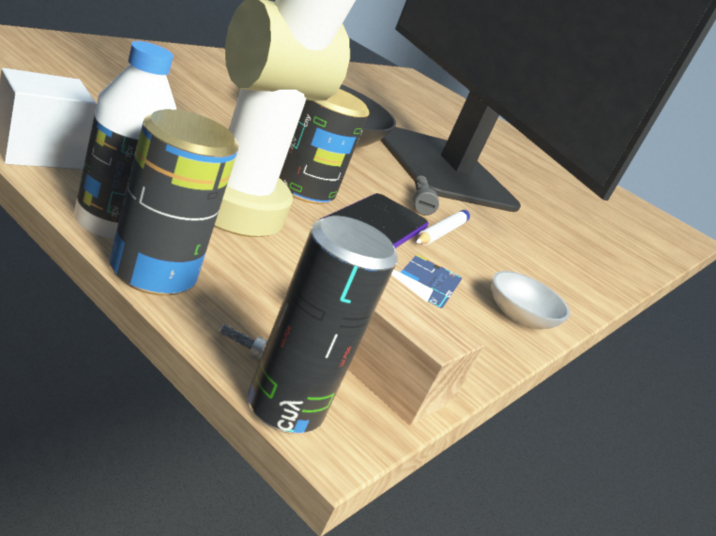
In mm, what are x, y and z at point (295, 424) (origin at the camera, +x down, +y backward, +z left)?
(97, -438, 39)

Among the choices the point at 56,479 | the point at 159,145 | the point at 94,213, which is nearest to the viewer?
the point at 159,145

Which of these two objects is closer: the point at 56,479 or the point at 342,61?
the point at 342,61

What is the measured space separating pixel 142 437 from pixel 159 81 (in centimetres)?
113.3

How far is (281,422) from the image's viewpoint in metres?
0.437

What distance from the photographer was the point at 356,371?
1.711ft

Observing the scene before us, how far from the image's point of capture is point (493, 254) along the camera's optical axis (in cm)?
82.8

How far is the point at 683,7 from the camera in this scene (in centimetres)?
69.3

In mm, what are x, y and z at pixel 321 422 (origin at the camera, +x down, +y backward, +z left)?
(98, -453, 23)

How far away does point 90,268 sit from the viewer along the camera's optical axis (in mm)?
527

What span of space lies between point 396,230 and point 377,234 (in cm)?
34.4

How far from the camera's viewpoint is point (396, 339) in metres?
0.494

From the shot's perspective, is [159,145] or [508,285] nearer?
[159,145]

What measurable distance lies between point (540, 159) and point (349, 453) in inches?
38.27

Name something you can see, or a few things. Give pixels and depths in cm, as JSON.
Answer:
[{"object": "bolt", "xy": [245, 340], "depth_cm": 49.6}, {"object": "block", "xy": [42, 120], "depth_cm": 59.2}, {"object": "bowl", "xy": [529, 300], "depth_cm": 73.7}]

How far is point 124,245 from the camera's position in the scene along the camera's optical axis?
0.502 meters

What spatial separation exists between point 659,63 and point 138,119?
0.509 metres

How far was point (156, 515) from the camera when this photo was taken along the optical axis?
4.409 feet
